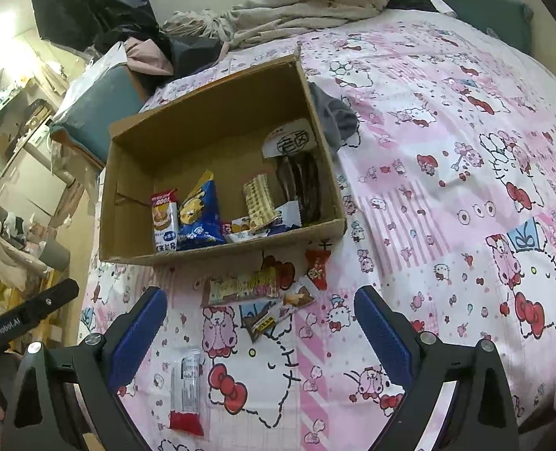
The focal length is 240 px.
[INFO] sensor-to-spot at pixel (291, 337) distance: 22.3 centimetres
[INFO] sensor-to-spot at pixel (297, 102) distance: 27.6 centimetres
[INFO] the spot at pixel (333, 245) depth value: 26.2 centimetres
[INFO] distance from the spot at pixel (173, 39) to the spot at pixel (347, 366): 111.1 centimetres
